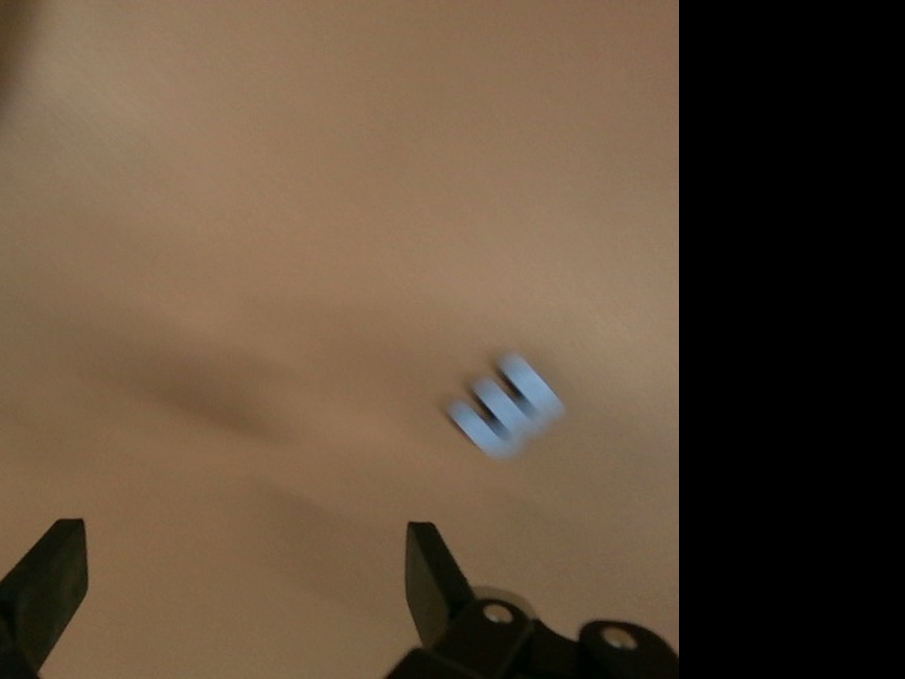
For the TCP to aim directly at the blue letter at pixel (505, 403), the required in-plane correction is 101 mm to the right and 34 mm up.
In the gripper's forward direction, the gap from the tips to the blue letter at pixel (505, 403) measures 58 mm.
